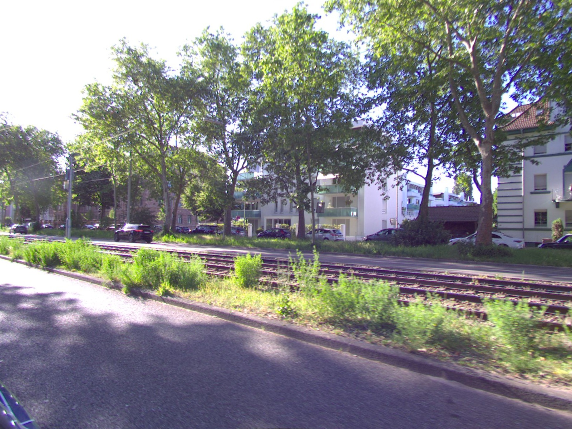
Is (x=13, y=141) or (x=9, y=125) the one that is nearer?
(x=13, y=141)

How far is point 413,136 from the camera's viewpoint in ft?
90.4

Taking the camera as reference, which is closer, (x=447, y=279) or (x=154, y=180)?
(x=447, y=279)

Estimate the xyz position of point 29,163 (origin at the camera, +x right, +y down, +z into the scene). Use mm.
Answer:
(-39597, -7616, 54553)

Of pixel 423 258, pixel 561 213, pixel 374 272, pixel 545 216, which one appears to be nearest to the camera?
pixel 374 272

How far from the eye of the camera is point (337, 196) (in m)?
47.0

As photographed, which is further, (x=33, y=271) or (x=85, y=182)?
(x=85, y=182)

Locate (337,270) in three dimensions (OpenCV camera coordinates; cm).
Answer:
(183, 192, 1263)

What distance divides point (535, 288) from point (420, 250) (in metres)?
10.8

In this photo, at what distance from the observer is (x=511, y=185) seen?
34555 mm

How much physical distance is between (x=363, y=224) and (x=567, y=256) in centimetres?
2903

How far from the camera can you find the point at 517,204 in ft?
112

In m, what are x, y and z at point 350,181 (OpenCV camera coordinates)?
(5.83, -2.88, 32.50)

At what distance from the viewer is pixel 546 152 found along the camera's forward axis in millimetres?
32948

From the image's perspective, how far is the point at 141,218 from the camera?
45.1 metres

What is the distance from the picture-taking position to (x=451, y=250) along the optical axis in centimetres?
1905

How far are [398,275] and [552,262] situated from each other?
8.72 meters

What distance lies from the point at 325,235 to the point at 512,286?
22494 mm

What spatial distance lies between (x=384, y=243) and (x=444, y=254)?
706cm

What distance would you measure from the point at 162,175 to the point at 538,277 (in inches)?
1571

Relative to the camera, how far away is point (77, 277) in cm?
911

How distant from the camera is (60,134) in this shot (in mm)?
58404

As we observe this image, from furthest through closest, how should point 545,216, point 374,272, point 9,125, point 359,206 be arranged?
1. point 9,125
2. point 359,206
3. point 545,216
4. point 374,272
